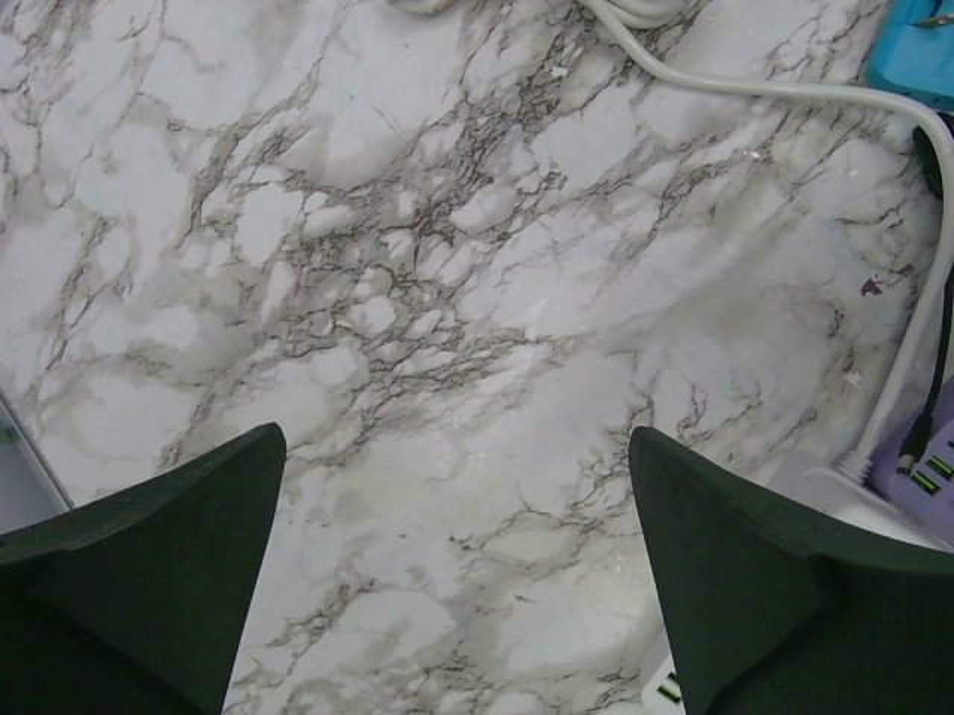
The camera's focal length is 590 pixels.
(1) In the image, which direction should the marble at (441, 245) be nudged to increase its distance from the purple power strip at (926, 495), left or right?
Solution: left
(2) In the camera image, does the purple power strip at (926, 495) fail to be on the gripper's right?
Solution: no
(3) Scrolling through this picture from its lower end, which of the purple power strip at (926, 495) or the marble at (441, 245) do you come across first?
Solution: the purple power strip
